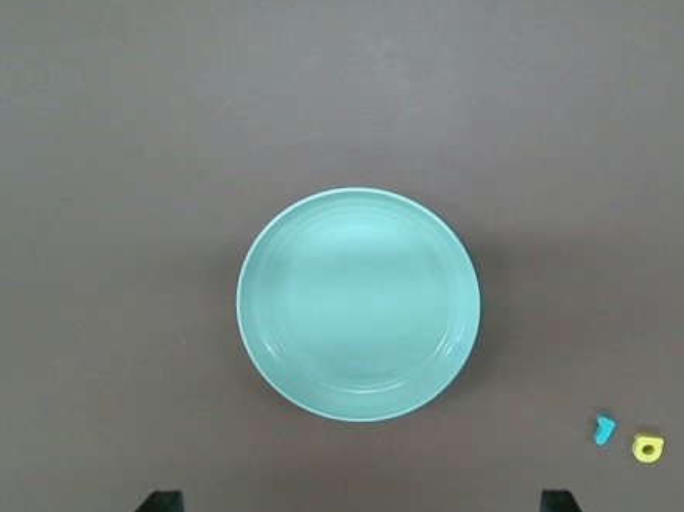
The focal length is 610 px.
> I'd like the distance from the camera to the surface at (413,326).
20.1 inches
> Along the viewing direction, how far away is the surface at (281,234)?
19.6 inches
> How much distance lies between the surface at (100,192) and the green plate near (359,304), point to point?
9.1 inches
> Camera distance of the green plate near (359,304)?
20.2 inches
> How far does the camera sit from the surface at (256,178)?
19.8 inches
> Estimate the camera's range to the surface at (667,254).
19.1 inches
